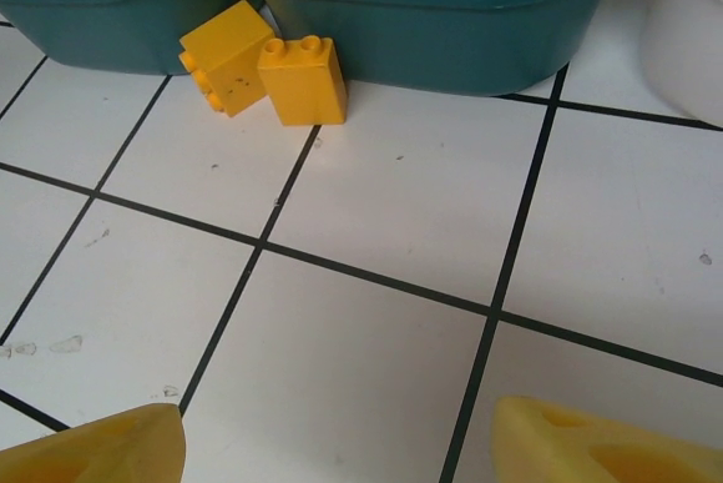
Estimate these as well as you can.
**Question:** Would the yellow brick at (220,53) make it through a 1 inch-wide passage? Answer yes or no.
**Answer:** no

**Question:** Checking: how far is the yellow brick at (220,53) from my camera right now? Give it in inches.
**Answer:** 9.0

